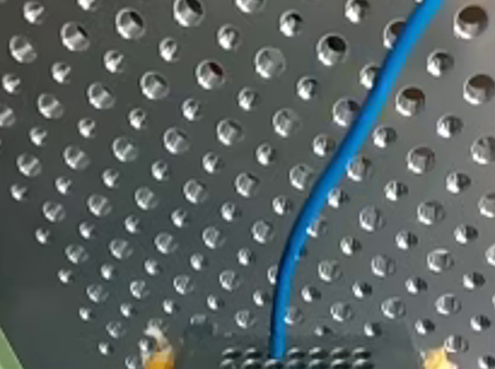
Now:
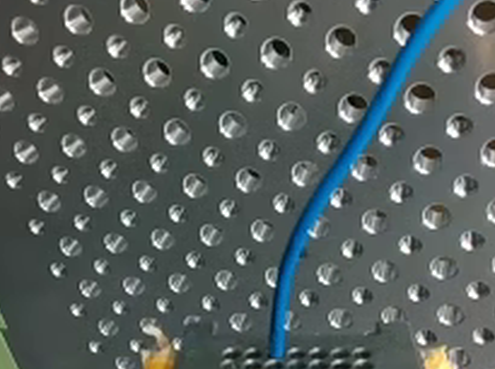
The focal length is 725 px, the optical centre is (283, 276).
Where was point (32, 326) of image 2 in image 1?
out of view
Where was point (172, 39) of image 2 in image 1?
out of view
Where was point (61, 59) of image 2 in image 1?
out of view
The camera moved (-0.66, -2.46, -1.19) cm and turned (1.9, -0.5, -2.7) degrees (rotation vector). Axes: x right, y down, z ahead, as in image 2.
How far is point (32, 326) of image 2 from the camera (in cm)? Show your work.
Same point in image 1: out of view, so can't triangulate
Depth by eye ≈ 31.5 cm
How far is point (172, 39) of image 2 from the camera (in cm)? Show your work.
Same point in image 1: out of view, so can't triangulate
Depth by eye ≈ 22.4 cm
